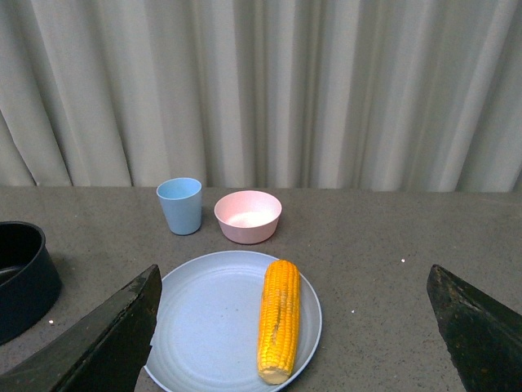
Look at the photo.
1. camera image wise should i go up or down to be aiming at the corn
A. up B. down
B.
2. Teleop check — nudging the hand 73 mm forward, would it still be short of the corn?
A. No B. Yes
B.
